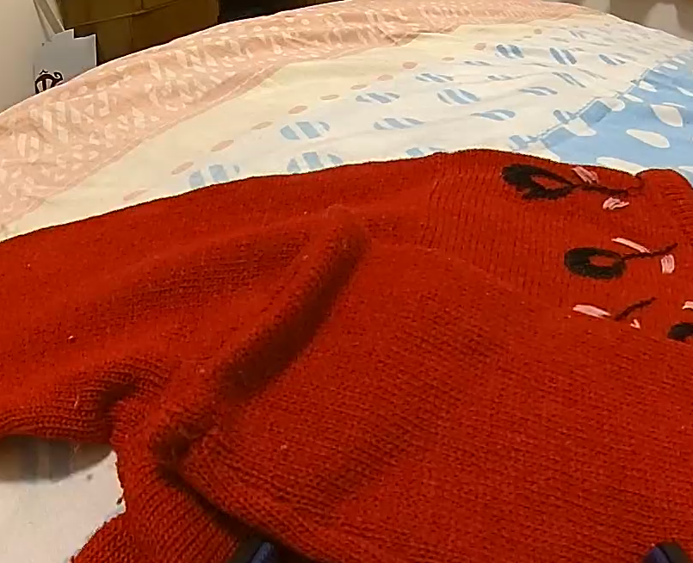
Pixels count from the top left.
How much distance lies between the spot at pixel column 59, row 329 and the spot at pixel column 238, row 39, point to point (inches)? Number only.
15.7
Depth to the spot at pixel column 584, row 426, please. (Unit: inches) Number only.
4.7
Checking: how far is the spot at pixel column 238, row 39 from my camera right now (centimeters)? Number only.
47.6
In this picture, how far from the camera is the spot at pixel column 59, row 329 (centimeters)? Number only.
16.6
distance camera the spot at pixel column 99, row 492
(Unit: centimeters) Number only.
12.1
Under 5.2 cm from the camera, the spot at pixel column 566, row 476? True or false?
False
